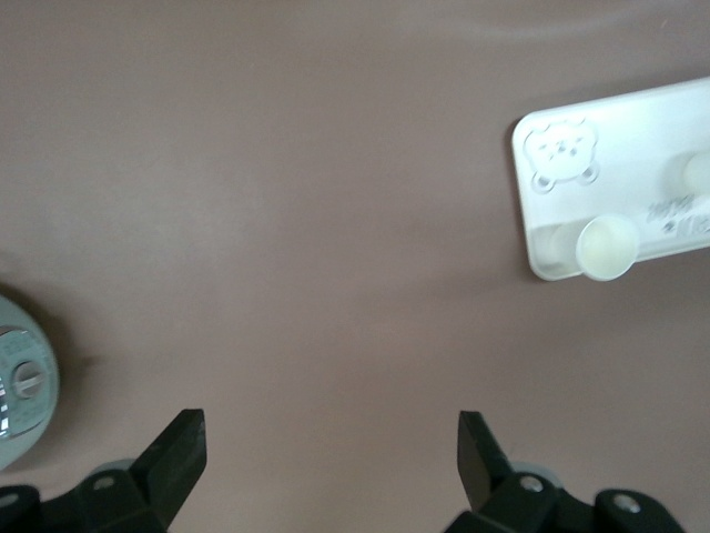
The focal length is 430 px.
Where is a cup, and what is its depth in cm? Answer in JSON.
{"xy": [606, 245], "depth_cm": 50.5}
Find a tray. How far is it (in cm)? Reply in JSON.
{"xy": [632, 143], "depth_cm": 57.6}
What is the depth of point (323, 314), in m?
0.574
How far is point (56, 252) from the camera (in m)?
0.540
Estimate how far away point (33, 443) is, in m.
0.521
